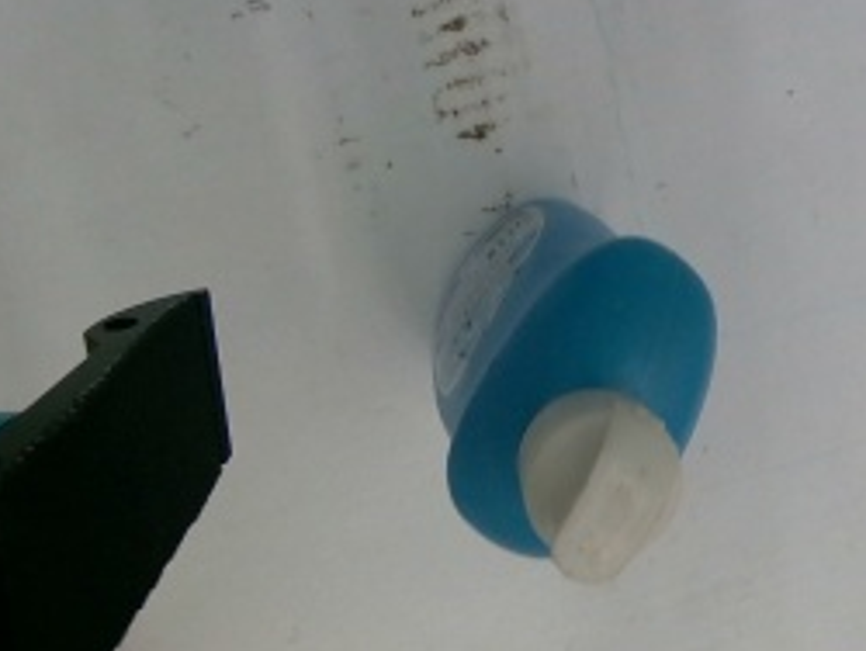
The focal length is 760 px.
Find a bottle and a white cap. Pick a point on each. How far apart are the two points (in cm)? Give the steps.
Bottle: pixel (573, 330), depth ≈ 16.9 cm
White cap: pixel (601, 451), depth ≈ 14.5 cm
Gap in the image plane ≈ 2.1 cm
Depth gap = 16.9 - 14.5 = 2.4 cm
Straight-line distance = √(gap in the image plane² + depth gap²) = √(2.1² + 2.4²) = 3.2 cm
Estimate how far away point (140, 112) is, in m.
0.308
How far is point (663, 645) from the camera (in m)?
0.373
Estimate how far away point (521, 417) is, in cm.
16.4
